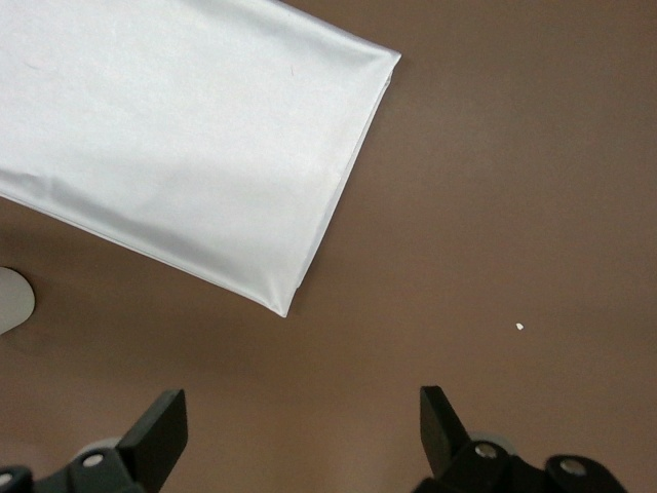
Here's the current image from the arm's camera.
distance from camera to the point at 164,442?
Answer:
12.9 cm
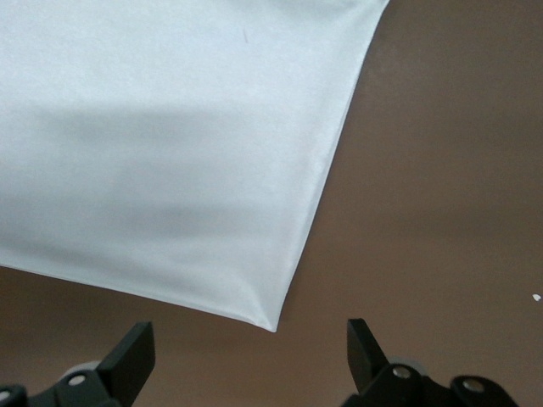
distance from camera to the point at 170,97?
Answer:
30.9 cm
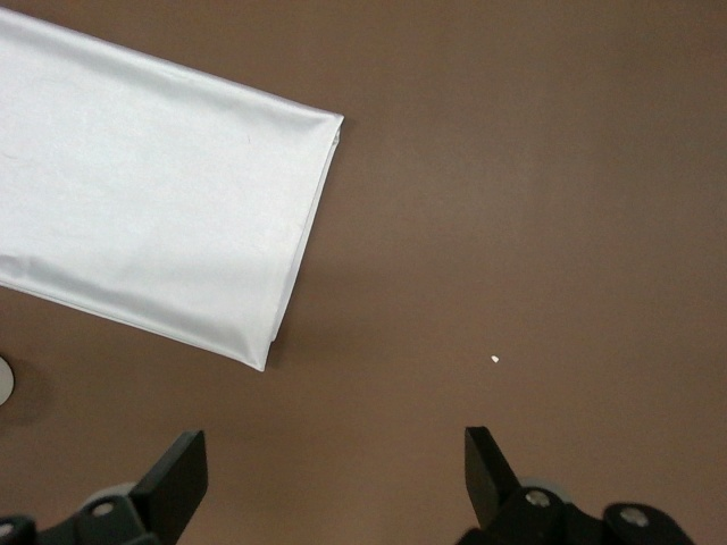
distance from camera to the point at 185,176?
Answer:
57.8 cm
